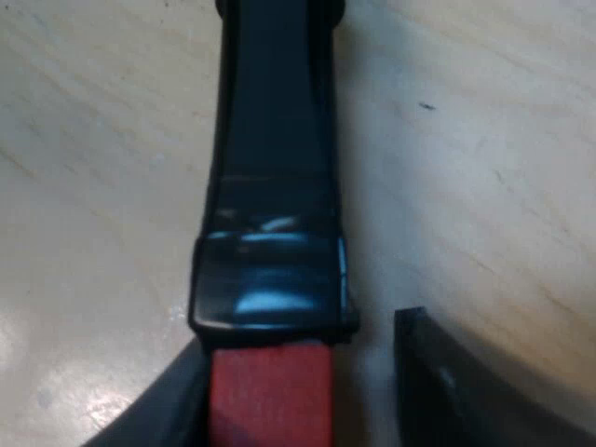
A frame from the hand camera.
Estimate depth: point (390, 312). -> 5.1 in
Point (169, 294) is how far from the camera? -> 5.3 in
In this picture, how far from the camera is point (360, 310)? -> 5.1 in
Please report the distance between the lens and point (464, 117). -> 5.5 in
